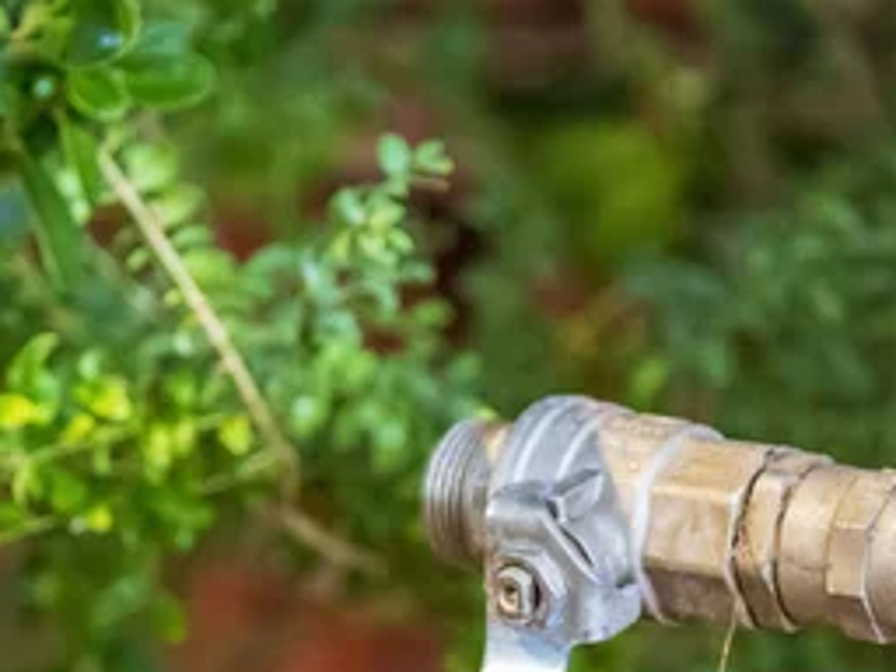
Need to know how long the threaded outlet at <460, 491> is before moving on. (Unit: cm) Tell me briefly.
around 2.3 cm

Estimate the true distance between the threaded outlet at <460, 491> and the thin branch at <236, 376>. (Unit: cm) Tell me briefly.
Estimated: 6.9 cm.

